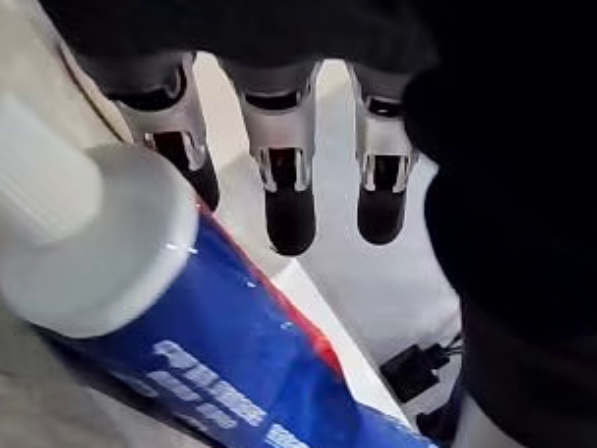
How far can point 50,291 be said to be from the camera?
9.4 cm

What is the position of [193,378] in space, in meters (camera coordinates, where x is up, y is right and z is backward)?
(-0.028, -0.019, -0.106)

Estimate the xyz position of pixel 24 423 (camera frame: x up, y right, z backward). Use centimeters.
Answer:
(-3.3, -4.5, -9.8)

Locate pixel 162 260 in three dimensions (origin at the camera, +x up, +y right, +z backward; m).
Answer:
(-0.006, -0.021, -0.095)

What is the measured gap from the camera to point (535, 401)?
6.2 cm

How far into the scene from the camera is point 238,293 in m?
0.108

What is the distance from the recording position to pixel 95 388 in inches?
3.93

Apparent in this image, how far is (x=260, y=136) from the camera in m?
0.155

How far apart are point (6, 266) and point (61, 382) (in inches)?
0.79

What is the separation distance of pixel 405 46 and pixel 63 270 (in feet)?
0.197

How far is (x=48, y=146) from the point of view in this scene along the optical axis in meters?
0.094

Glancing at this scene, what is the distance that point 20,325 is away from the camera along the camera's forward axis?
0.101 m

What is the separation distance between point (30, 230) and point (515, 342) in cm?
7.1

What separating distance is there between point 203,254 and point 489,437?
54 millimetres

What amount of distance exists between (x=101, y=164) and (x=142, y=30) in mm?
26

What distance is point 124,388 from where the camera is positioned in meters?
0.106

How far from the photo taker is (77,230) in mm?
95
